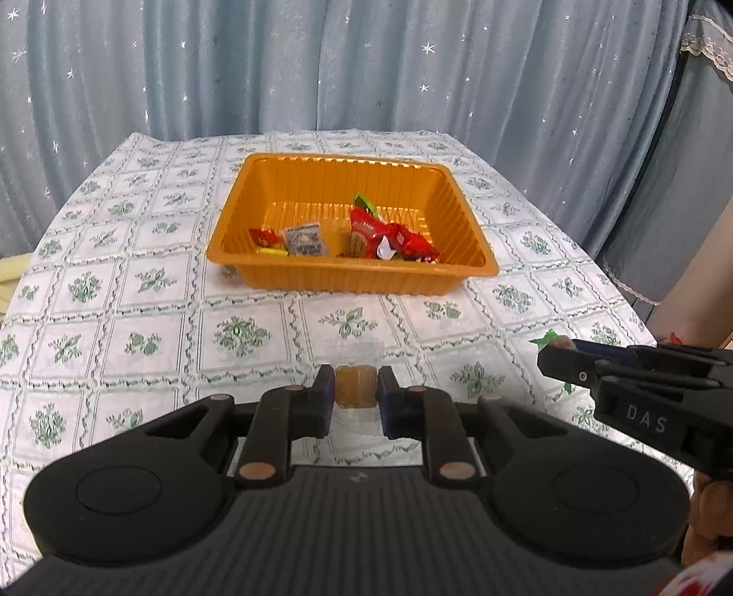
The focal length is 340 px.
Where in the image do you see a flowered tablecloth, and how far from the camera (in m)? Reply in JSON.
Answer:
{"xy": [137, 321], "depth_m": 0.293}

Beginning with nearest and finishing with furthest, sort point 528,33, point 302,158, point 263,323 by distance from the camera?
point 263,323 → point 302,158 → point 528,33

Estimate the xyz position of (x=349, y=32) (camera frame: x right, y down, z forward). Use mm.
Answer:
(-15, -549, 579)

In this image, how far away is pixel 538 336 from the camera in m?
0.333

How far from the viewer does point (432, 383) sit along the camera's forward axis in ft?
0.938

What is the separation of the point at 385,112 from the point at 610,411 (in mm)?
819

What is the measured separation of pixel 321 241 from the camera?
36.9cm

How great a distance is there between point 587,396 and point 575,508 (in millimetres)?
316

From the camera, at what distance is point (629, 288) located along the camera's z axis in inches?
41.41

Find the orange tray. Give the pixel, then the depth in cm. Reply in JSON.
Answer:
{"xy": [463, 220], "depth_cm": 37.1}

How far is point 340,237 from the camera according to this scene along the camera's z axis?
412mm

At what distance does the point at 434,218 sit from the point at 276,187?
213mm

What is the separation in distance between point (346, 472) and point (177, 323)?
0.962ft

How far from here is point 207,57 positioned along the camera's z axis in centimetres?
55.5

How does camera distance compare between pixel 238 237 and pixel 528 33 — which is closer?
pixel 238 237

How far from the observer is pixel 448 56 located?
0.642 m

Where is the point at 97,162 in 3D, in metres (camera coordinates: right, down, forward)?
(-0.627, -0.308, 0.609)

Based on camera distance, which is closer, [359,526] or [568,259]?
[359,526]

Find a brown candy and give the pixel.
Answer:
[355, 385]

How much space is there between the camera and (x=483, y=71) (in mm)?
747
